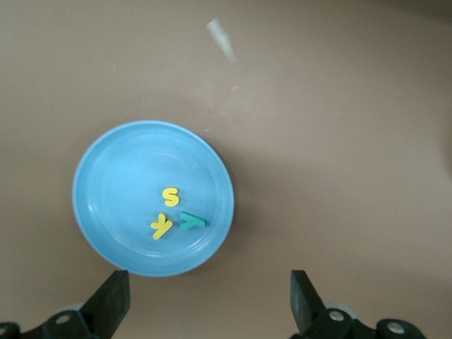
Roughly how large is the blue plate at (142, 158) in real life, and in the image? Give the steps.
Physical span ≈ 19.6 cm
Edges: (73, 198), (233, 198)
Span in pixels = 233 - 73 = 160 px
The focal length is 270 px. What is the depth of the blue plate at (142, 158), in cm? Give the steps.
Distance from the camera = focal length · physical span / span in pixels = 270 · 19.6 / 160 = 33.1 cm
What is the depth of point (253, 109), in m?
0.344
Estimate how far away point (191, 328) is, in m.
0.396
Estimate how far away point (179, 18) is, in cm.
32.4
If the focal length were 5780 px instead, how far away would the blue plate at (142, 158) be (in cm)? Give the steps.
Distance from the camera = focal length · physical span / span in pixels = 5780 · 19.6 / 160 = 708.1 cm
